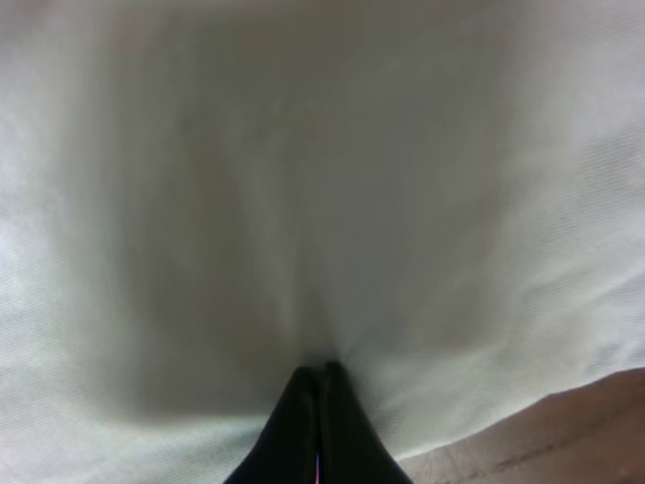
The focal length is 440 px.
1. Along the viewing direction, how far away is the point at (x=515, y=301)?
3.8 inches.
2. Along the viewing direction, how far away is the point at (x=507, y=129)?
3.4 inches.
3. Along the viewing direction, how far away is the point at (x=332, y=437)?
2.5 inches.
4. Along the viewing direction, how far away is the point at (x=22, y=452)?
4.0 inches.
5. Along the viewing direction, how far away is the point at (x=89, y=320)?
3.7 inches.
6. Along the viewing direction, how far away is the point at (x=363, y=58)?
3.2 inches.
